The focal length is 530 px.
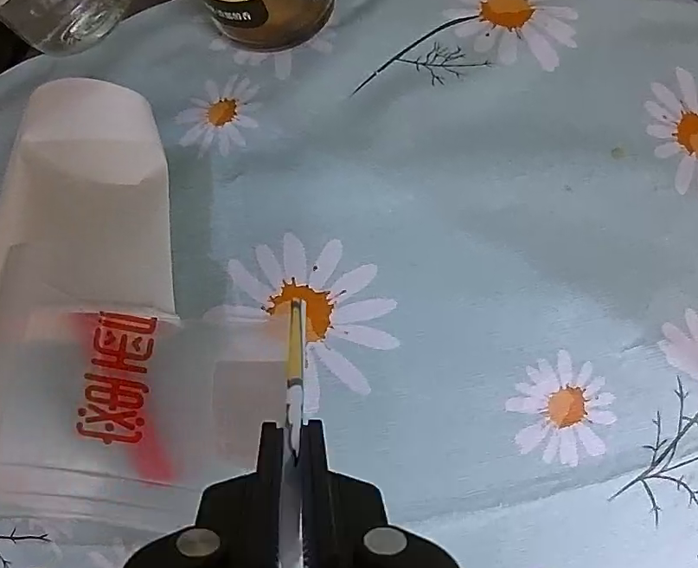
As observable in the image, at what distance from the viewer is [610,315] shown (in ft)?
0.586

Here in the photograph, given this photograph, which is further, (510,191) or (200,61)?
(200,61)

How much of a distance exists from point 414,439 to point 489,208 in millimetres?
87

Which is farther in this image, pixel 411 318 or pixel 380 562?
pixel 411 318

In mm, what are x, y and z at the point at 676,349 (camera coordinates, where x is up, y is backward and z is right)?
(-23, -174, 126)

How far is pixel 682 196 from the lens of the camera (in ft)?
0.595

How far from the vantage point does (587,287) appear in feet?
0.595

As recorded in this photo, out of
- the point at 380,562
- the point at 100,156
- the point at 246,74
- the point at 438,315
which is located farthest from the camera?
the point at 246,74

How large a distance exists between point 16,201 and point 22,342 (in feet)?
0.156

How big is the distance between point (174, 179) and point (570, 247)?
15.6cm

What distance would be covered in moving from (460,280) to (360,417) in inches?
2.35

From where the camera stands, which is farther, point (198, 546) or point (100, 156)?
point (100, 156)

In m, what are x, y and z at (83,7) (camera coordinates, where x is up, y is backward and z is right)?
(0.130, -0.199, -0.118)

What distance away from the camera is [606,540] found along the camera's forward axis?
16.6 cm

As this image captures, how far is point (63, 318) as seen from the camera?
134 millimetres

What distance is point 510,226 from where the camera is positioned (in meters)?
0.188

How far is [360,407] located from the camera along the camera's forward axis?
18.4 cm

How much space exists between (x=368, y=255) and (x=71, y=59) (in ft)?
0.591

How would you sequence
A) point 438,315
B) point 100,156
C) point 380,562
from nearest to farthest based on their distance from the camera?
1. point 380,562
2. point 100,156
3. point 438,315

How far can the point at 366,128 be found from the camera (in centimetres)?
19.9

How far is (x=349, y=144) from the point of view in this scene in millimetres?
199

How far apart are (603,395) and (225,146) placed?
17.3 centimetres

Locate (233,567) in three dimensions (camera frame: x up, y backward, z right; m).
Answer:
(-0.043, -0.072, -0.017)
